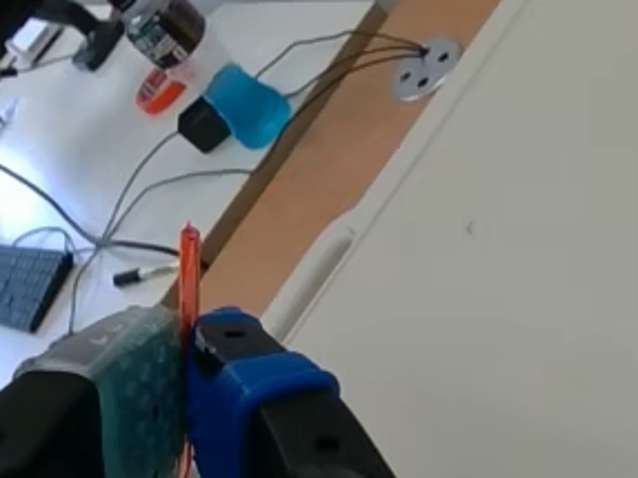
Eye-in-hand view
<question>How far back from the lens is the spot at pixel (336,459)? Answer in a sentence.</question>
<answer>The spot at pixel (336,459) lies at roughly 9.0cm from the camera.</answer>
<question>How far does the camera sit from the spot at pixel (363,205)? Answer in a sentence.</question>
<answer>Looking through the camera, the spot at pixel (363,205) is about 41.2cm away.</answer>
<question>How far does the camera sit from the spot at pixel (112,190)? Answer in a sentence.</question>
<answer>The distance between the camera and the spot at pixel (112,190) comes out to 117.2cm.</answer>
